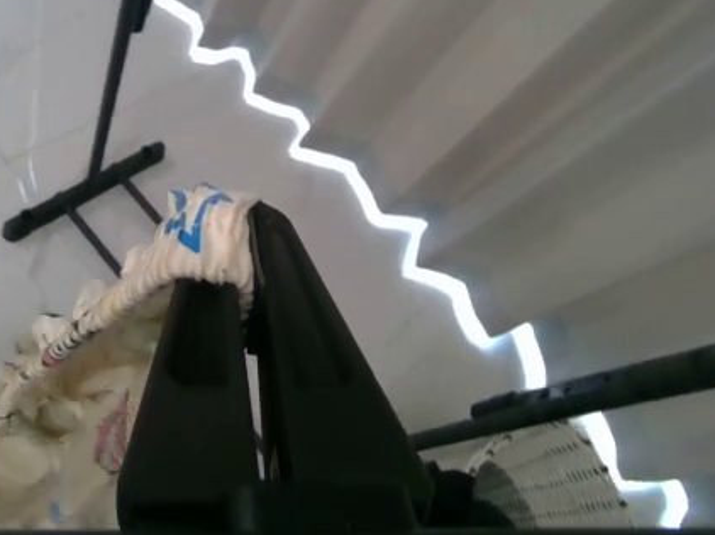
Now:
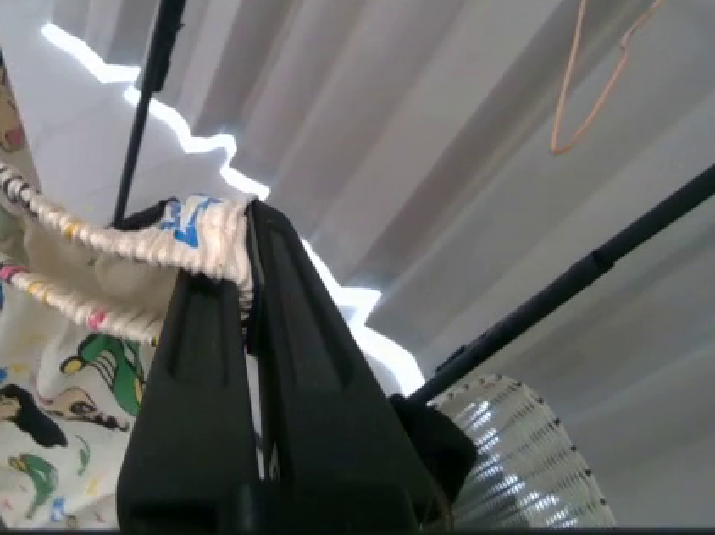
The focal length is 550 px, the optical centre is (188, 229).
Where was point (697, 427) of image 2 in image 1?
out of view
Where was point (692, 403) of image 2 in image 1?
out of view
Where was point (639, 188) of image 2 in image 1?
out of view
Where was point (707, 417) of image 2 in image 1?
out of view
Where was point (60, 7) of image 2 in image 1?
out of view
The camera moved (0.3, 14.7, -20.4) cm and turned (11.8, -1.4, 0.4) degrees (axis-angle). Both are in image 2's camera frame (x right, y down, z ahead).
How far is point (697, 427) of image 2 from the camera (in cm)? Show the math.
In image 1: out of view, so can't triangulate
Depth by eye: about 87.0 cm
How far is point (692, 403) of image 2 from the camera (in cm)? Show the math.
In image 1: out of view, so can't triangulate
Depth by eye: about 86.3 cm
